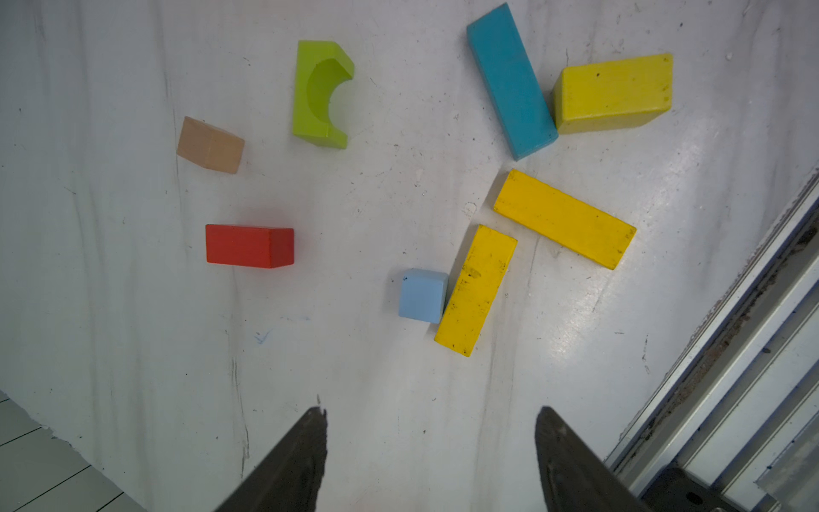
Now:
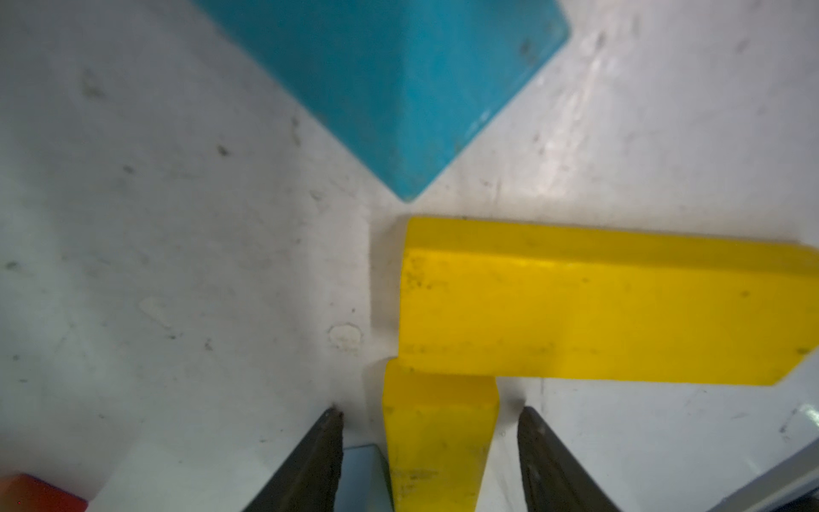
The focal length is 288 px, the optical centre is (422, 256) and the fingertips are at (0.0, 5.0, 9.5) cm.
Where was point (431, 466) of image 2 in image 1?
[480, 269]
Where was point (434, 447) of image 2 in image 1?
[486, 256]
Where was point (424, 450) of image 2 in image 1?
[479, 254]
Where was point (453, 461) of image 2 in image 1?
[487, 268]
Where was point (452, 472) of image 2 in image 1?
[483, 277]
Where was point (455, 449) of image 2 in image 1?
[494, 259]
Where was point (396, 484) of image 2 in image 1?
[459, 279]
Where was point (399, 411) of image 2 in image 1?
[480, 226]
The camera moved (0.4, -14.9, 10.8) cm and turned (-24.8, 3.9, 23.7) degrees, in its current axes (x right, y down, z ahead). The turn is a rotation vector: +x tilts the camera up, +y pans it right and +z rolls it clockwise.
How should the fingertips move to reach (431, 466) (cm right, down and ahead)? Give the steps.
Same point in image 1: (480, 269)
Lens distortion: small
With the camera's turn undone = (480, 269) rotated by (24.8, -3.9, -23.7) degrees = (438, 119)
Parallax in y = 119 - 466 = -347 px
Pixels from centre = 119 - 256 = -137 px
Depth = (focal length × move down - pixels from centre × move ahead) / parallax = (288 × (-14.9) - (-137) × 10.8) / (-347) = (-4291.2 - (-1479.6)) / (-347) = -2811.6 / (-347) = 8.1 cm
Right of the camera ≈ 0.3 cm
Down from the camera ≈ 5.6 cm
Offset = (right, down, depth) - fingertips = (0.3, 5.6, 8.1) - (0.0, 5.0, 9.5) = (0.3, 0.6, -1.4) cm
Would the fingertips close on that exact spot? yes
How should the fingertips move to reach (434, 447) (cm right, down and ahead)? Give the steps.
Same point in image 1: (486, 256)
Lens distortion: small
With the camera's turn undone = (486, 256) rotated by (24.8, -3.9, -23.7) degrees = (439, 102)
Parallax in y = 102 - 447 = -345 px
Pixels from centre = 102 - 256 = -154 px
Depth = (focal length × move down - pixels from centre × move ahead) / parallax = (288 × (-14.9) - (-154) × 10.8) / (-345) = (-4291.2 - (-1663.2)) / (-345) = -2628 / (-345) = 7.6 cm
Right of the camera ≈ 0.3 cm
Down from the camera ≈ 4.7 cm
Offset = (right, down, depth) - fingertips = (0.3, 4.7, 7.6) - (0.0, 5.0, 9.5) = (0.3, -0.3, -1.9) cm
Would the fingertips close on that exact spot? maybe
